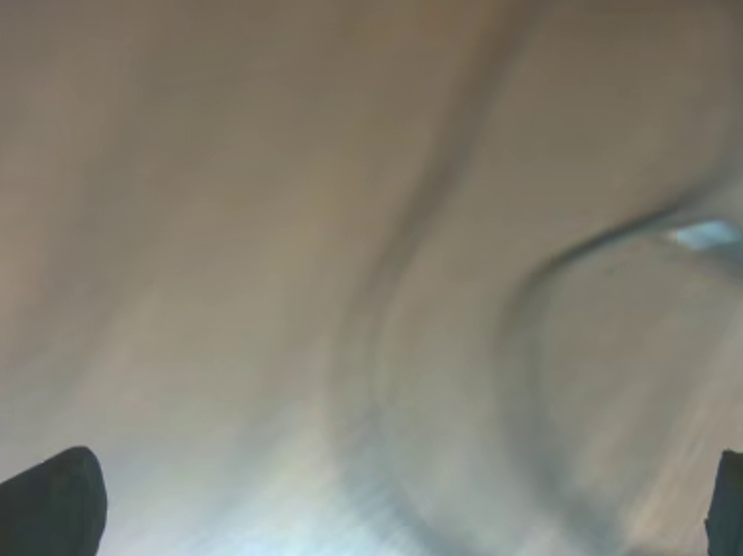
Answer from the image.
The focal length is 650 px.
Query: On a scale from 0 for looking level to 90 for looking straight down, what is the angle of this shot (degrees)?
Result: 72°.
